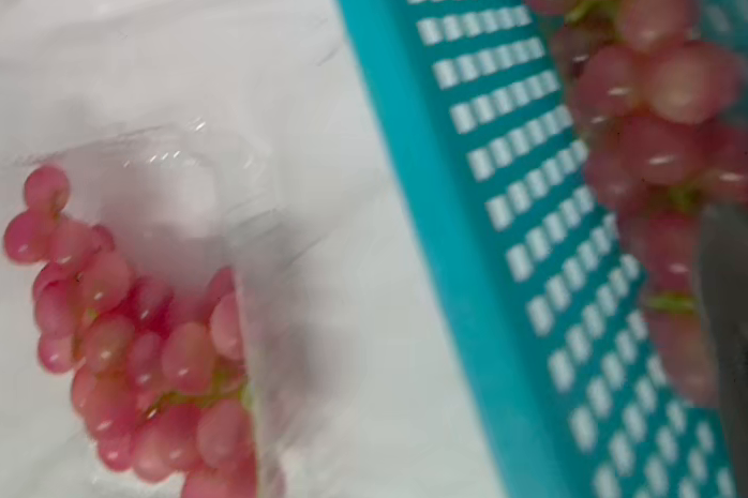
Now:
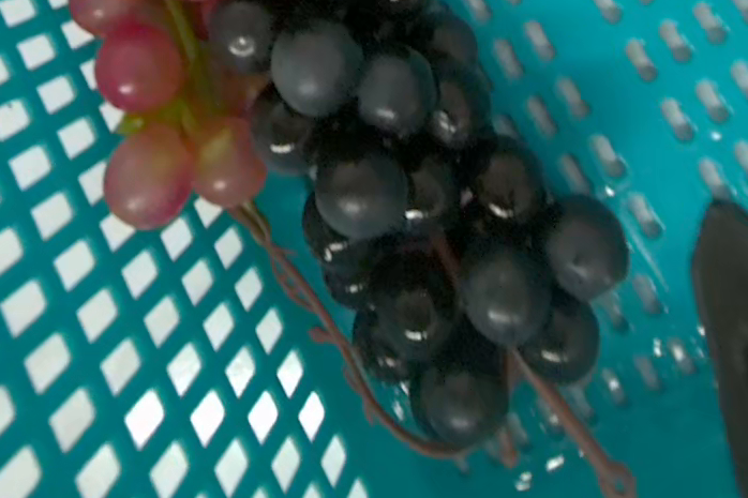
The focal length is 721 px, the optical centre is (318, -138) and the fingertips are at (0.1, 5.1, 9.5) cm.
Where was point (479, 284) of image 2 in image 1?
out of view
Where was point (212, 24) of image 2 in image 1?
out of view
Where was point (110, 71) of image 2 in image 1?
[659, 248]
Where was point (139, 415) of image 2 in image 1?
out of view
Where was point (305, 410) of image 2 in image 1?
out of view
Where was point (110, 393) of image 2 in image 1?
out of view
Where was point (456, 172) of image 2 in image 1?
out of view
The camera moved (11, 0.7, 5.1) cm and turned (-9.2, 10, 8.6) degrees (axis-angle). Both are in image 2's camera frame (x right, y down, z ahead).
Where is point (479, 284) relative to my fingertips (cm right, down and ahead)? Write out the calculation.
Same point in image 1: out of view, so can't triangulate
Estimated depth ≈ 14.6 cm
Right of the camera ≈ 3.3 cm
Down from the camera ≈ 8.0 cm
Offset = (right, down, depth) - fingertips = (3.3, 8.0, 14.6) - (0.1, 5.1, 9.5) = (3.2, 2.9, 5.1) cm
Between the fingers? no
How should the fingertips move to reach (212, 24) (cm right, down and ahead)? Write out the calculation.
Same point in image 1: out of view, so can't triangulate
Estimated depth ≈ 16.0 cm
Right of the camera ≈ -2.3 cm
Down from the camera ≈ 3.4 cm
Offset = (right, down, depth) - fingertips = (-2.3, 3.4, 16.0) - (0.1, 5.1, 9.5) = (-2.4, -1.7, 6.5) cm
Between the fingers? no
